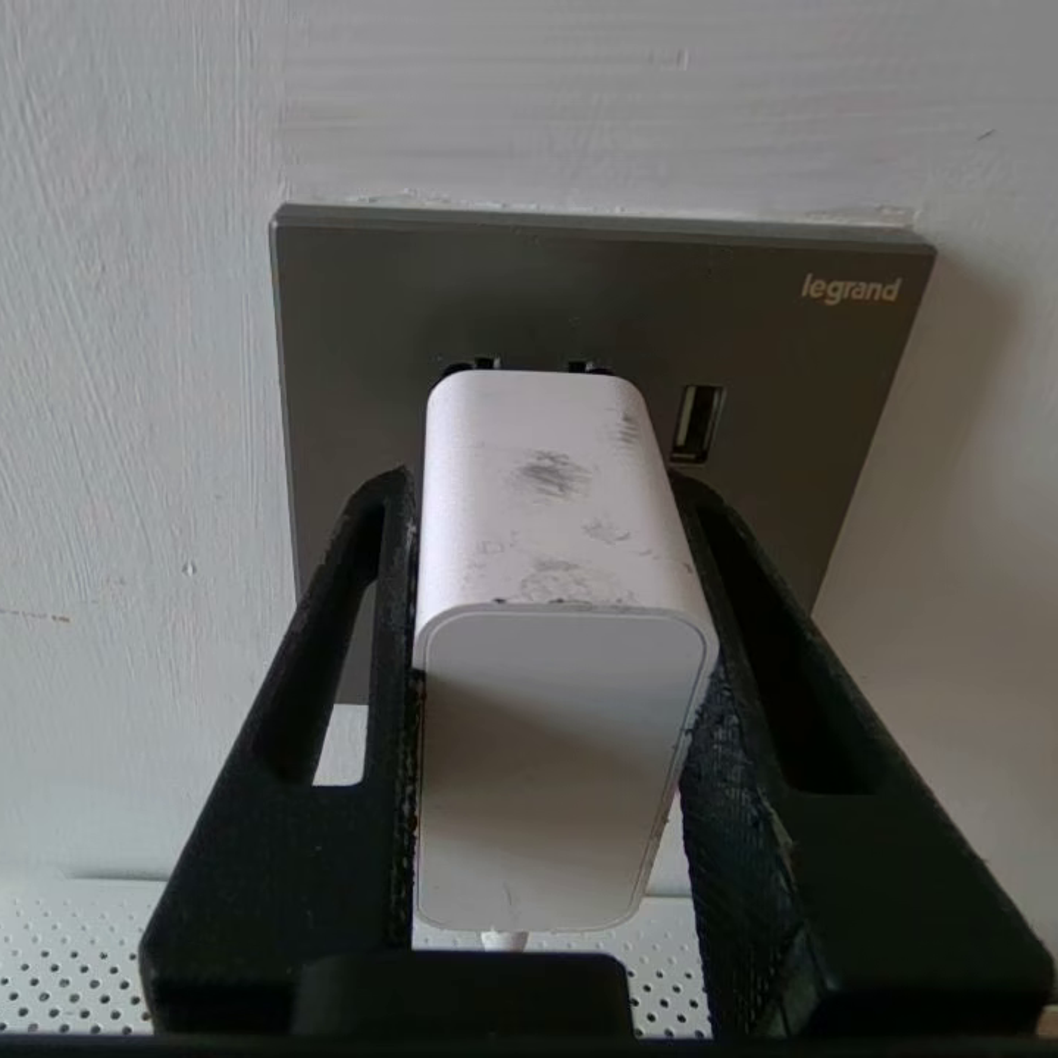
estimated depth of the white adapter @ (565,644) (centimetres) ... 9.0
required jaw opening for the white adapter @ (565,644) (centimetres) ... 2.9
the white adapter @ (565,644) measured length (centimetres) ... 6.9
straight-line distance the white adapter @ (565,644) to the dark-grey square wall socket @ (748,318) (centimetres) ... 5.8
the dark-grey square wall socket @ (748,318) distance to camera (centimetres) ... 12.3
